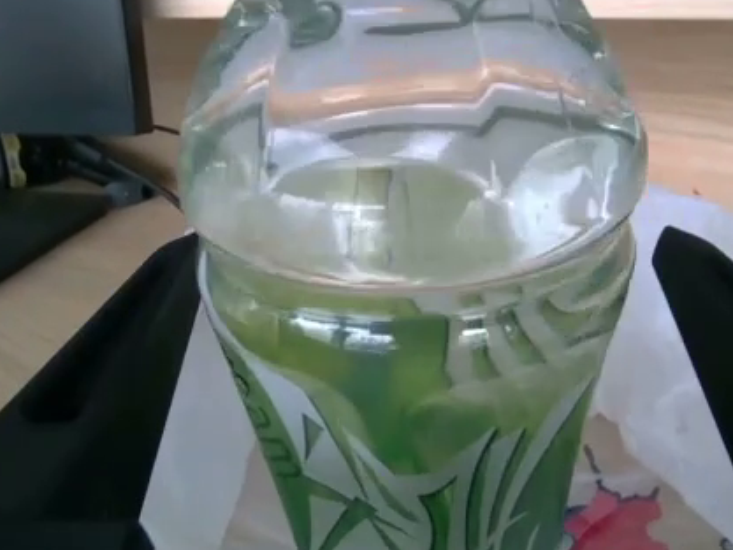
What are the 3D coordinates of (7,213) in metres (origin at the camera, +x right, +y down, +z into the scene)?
(-0.300, -0.052, 0.496)

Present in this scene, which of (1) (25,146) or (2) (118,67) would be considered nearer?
(2) (118,67)

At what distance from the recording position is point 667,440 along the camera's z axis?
0.210 m

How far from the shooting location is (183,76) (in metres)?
0.495

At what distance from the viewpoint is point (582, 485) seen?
0.222 meters

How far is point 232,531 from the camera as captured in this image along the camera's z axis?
0.653 feet

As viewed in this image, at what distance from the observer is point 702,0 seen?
24.1 cm

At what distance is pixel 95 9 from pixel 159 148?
0.230 meters

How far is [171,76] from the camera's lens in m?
0.493

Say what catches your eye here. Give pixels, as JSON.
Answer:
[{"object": "bottle", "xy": [413, 308]}]

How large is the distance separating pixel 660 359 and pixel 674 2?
0.159 m

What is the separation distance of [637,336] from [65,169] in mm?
533

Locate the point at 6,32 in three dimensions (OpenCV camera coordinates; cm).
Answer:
(-20.8, -14.0, 34.0)

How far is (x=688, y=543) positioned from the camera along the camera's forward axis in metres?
0.200

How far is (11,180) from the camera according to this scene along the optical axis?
0.555 meters

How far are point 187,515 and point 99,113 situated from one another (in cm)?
25.2

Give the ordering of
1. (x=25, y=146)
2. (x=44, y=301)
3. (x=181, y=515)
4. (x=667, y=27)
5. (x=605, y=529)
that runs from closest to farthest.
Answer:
(x=181, y=515) → (x=605, y=529) → (x=667, y=27) → (x=44, y=301) → (x=25, y=146)

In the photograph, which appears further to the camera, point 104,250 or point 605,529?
point 104,250
